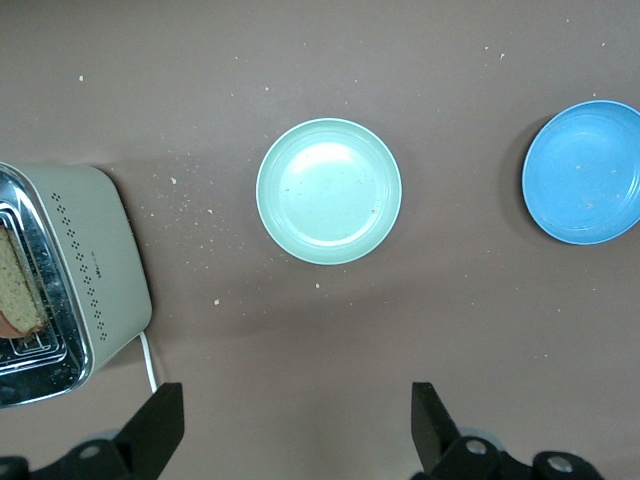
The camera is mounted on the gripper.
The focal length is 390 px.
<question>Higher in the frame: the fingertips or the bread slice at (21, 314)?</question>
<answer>The bread slice at (21, 314).</answer>
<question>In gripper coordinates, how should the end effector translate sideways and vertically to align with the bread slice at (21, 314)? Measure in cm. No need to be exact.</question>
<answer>Left by 28 cm, then down by 2 cm.</answer>
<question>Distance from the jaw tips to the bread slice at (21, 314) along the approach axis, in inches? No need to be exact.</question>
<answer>8 in.</answer>
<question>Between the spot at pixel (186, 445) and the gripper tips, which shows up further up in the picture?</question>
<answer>The gripper tips.</answer>
